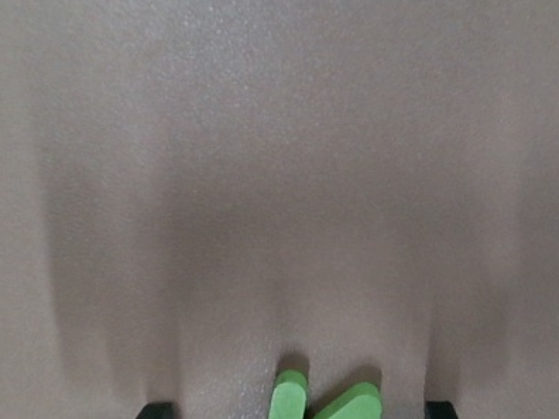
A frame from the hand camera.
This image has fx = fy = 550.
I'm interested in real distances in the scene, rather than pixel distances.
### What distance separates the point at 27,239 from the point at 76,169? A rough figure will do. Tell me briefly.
Close to 23 millimetres.

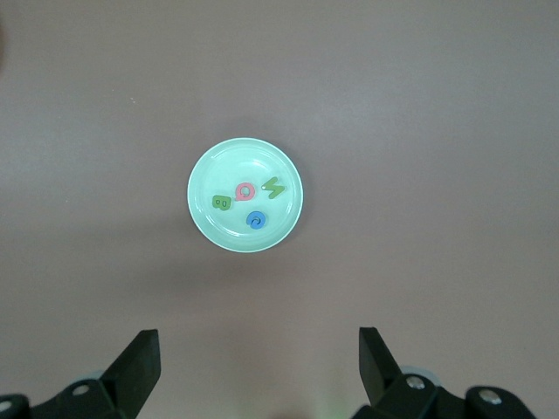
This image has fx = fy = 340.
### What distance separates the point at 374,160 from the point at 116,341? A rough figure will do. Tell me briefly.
Close to 594 millimetres.

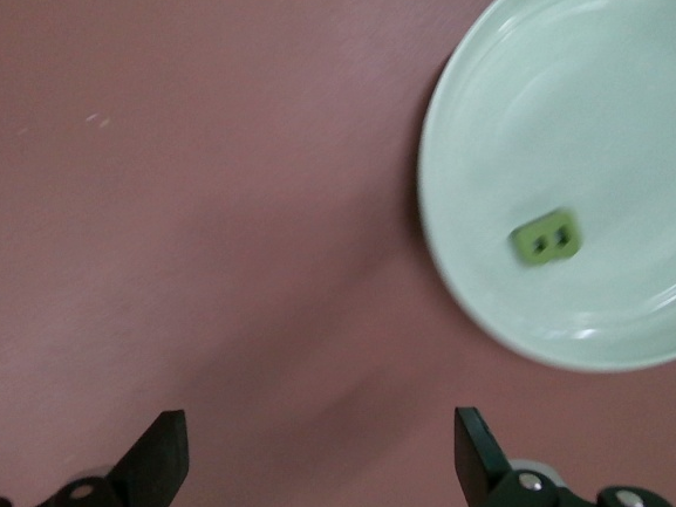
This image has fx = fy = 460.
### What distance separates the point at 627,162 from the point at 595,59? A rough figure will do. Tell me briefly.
Close to 54 millimetres.

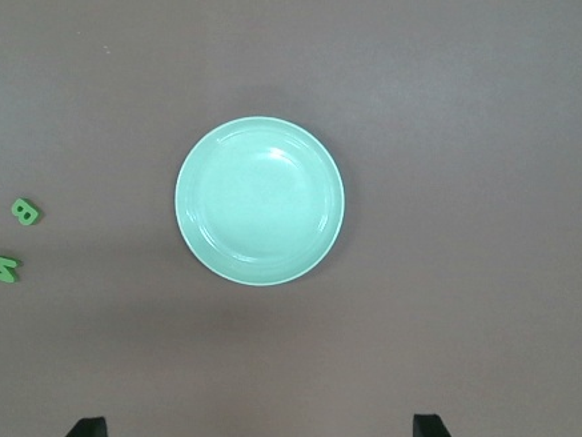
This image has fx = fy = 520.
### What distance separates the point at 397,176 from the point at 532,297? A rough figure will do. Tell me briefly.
Close to 227 millimetres.

